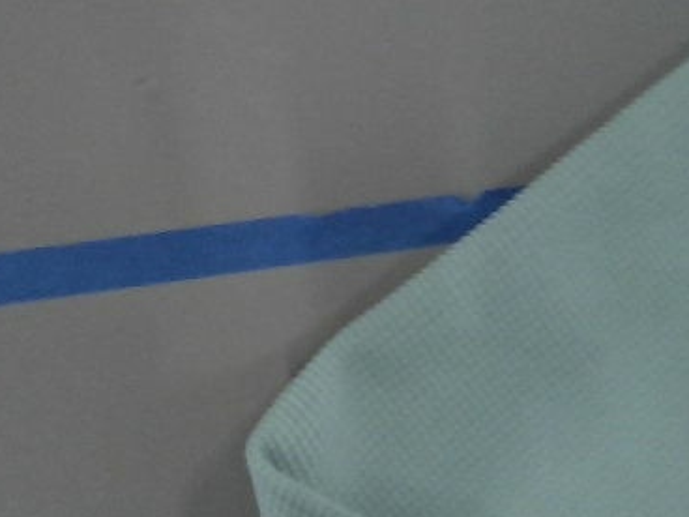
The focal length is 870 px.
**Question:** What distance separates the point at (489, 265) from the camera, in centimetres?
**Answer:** ~17.9 centimetres.

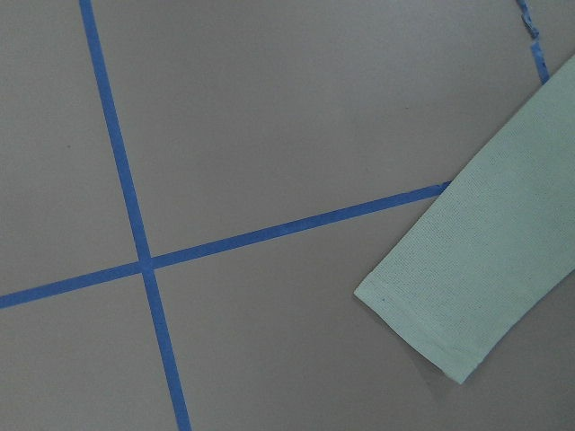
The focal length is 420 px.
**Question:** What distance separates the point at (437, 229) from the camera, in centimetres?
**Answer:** ~37.6 centimetres.

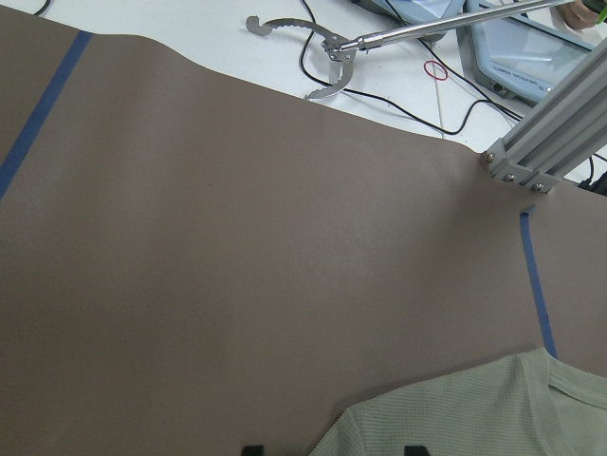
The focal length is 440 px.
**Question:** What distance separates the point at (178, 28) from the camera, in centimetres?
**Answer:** ~54.7 centimetres.

